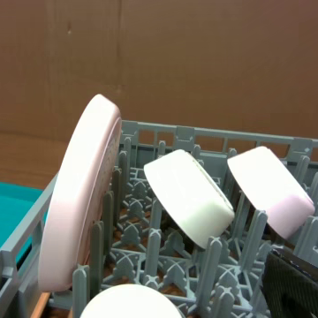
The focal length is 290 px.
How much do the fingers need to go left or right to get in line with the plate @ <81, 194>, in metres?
0.030 metres to the left
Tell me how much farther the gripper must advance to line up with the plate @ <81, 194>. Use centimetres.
Around 8.7 centimetres
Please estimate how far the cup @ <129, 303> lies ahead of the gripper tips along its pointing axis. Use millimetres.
Around 36 millimetres
